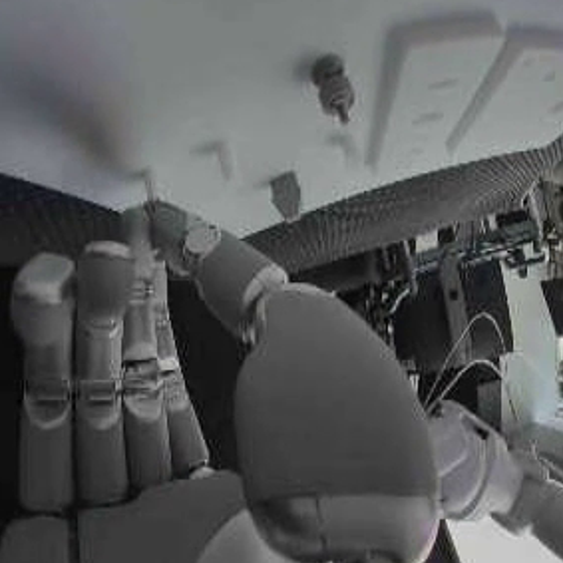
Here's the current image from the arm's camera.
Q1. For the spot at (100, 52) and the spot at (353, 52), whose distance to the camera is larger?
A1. the spot at (353, 52)

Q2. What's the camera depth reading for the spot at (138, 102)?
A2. 83 mm

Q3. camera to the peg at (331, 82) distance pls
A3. 96 mm

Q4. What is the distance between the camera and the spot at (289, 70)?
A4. 96 mm

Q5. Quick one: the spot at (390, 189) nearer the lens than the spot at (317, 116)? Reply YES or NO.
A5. NO

